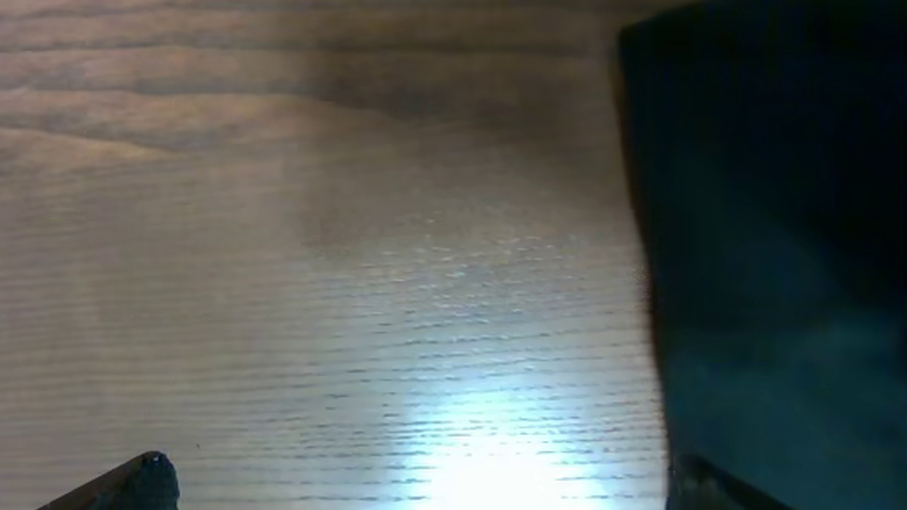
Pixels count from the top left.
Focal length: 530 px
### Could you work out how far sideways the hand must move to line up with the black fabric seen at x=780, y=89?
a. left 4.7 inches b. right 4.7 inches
b

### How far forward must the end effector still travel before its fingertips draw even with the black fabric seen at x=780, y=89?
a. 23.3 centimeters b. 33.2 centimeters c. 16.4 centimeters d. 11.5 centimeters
d

